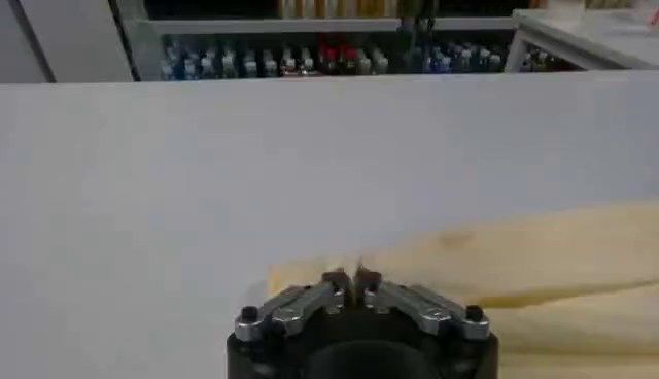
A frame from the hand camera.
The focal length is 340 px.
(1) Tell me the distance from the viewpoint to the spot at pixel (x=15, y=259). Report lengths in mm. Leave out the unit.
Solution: 244
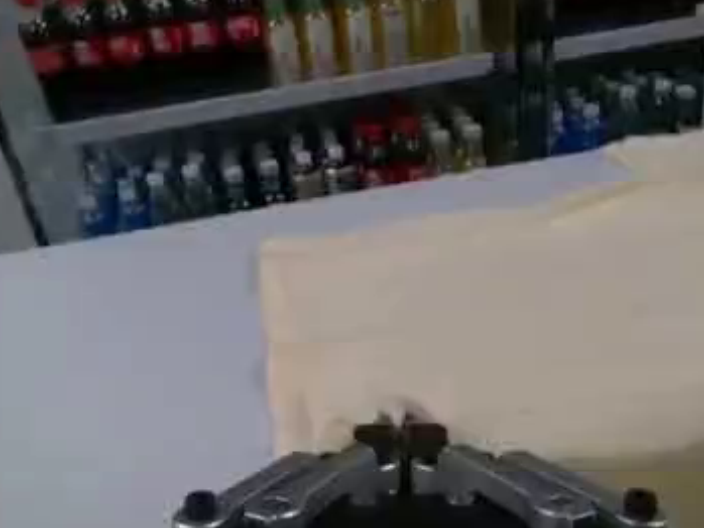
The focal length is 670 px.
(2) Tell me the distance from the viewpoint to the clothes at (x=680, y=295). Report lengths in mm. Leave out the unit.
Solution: 403
